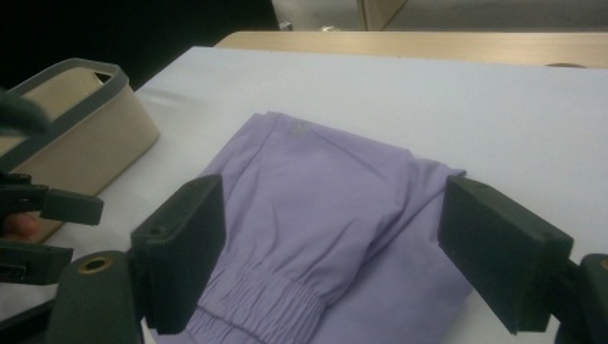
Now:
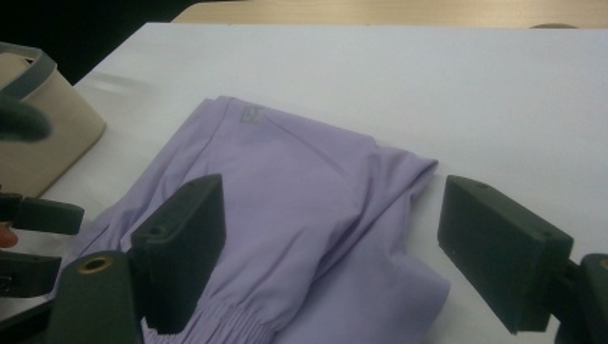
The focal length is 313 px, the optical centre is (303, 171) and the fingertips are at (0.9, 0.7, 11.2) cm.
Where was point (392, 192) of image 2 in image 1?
[428, 194]
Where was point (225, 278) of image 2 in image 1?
[286, 257]
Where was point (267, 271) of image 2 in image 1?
[323, 252]
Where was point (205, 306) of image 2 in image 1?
[269, 279]
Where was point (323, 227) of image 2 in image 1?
[371, 218]
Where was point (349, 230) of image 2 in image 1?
[393, 221]
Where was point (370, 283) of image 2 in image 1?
[413, 264]
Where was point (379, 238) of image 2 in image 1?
[419, 229]
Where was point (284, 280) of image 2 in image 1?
[338, 260]
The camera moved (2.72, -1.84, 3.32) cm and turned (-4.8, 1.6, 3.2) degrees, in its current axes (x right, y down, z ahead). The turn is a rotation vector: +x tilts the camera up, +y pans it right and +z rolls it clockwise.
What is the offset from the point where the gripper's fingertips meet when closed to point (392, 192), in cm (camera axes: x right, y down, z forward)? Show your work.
Match in image 1: (428, 194)
Lens distortion: small
With the camera's turn undone = (428, 194) rotated by (4.8, -1.6, -3.2) degrees = (418, 161)
Parallax in y = 161 - 192 = -31 px
Pixels from centre = 161 - 171 = -10 px
Depth = (focal length * move down - pixels from centre * move ahead) / parallax = (313 * (-1.84) - (-10) * 3.32) / (-31) = (-575.92 - (-33.2)) / (-31) = -542.72 / (-31) = 17.5 cm
Right of the camera = (x - centre x) * depth / focal length = (392 - 303) * 17.5 / 313 = 5.0 cm
Down from the camera = (y - centre y) * depth / focal length = (192 - 171) * 17.5 / 313 = 1.2 cm
From the fingertips = (right, down, depth) - fingertips = (5.0, 1.2, 17.5) - (0.9, 0.7, 11.2) = (4.1, 0.5, 6.3) cm
If I closed now, would that point be between the fingertips? no
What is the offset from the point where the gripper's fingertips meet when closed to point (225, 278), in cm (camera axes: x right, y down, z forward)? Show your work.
Match in image 1: (286, 257)
Lens distortion: small
With the camera's turn undone = (286, 257) rotated by (4.8, -1.6, -3.2) degrees = (282, 231)
Parallax in x = 282 - 225 = 57 px
Pixels from centre = 282 - 303 = -21 px
Depth = (focal length * move right - pixels from centre * move ahead) / parallax = (313 * 2.72 - (-21) * 3.32) / 57 = (851.36 - (-69.72)) / 57 = 921.08 / 57 = 16.2 cm
Right of the camera = (x - centre x) * depth / focal length = (225 - 303) * 16.2 / 313 = -4.0 cm
Down from the camera = (y - centre y) * depth / focal length = (278 - 171) * 16.2 / 313 = 5.5 cm
From the fingertips = (right, down, depth) - fingertips = (-4.0, 5.5, 16.2) - (0.9, 0.7, 11.2) = (-4.9, 4.8, 5.0) cm
If I closed now, would that point be between the fingertips? no
